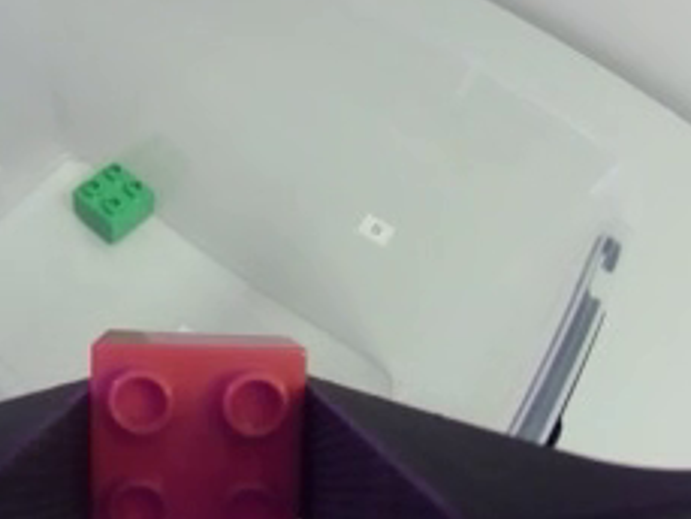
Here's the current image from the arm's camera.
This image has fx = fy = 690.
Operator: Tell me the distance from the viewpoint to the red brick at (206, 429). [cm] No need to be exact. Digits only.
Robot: 10
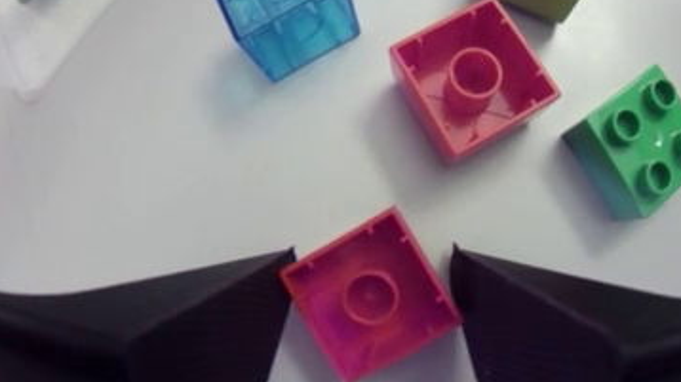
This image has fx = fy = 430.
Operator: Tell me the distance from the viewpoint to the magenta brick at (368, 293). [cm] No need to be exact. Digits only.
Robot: 10
